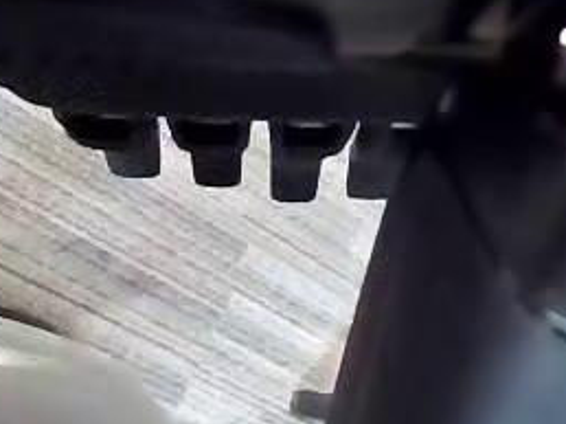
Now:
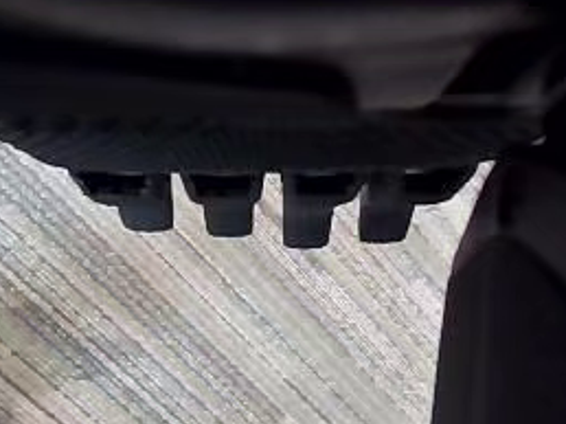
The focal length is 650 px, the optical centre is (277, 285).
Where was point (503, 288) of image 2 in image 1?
on the gripper
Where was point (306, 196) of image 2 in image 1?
on the gripper
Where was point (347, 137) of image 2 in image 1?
on the gripper
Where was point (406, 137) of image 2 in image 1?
on the gripper
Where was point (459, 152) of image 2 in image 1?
on the gripper
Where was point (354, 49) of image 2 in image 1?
on the gripper
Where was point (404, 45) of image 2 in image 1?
on the gripper
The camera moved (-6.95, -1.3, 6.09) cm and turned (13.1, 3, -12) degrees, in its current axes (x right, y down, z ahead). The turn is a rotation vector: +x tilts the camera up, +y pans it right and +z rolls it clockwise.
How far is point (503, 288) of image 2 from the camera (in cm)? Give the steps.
Same point in image 1: it moves with the camera, so can't triangulate
Depth: about 6.0 cm
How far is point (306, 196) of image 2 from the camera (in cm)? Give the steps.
Same point in image 1: it moves with the camera, so can't triangulate
Depth: about 10.6 cm
